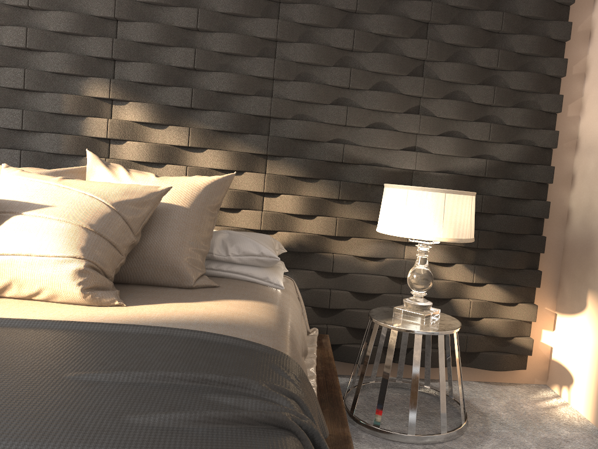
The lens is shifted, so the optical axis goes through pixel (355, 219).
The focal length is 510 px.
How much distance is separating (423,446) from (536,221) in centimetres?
143

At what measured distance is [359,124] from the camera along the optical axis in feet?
9.03

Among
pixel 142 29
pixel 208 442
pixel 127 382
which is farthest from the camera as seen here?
pixel 142 29

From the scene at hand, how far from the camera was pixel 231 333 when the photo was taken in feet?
5.11

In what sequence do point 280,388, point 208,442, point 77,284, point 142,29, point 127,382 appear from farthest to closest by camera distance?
point 142,29, point 77,284, point 280,388, point 127,382, point 208,442

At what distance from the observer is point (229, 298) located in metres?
1.93

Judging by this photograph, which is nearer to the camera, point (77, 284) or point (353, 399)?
point (77, 284)

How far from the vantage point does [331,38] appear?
2.71m

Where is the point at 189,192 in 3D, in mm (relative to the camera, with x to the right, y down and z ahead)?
(-678, -109, 2098)

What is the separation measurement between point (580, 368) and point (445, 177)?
1.25 meters

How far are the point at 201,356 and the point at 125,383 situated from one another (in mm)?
227

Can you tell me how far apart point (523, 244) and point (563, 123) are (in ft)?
2.43

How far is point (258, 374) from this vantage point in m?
1.27

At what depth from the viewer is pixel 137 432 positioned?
91cm

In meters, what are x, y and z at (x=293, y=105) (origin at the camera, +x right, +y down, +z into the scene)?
(-0.33, -0.60, 2.71)

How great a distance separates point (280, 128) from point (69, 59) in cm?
107

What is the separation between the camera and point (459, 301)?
2.90 meters

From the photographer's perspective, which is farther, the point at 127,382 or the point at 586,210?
the point at 586,210

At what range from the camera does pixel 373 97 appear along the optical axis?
275cm

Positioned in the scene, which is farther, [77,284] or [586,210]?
[586,210]

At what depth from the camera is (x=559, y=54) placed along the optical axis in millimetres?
2884

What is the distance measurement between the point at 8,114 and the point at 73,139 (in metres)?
0.33

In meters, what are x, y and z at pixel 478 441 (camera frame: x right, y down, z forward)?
(0.55, 0.99, 2.30)
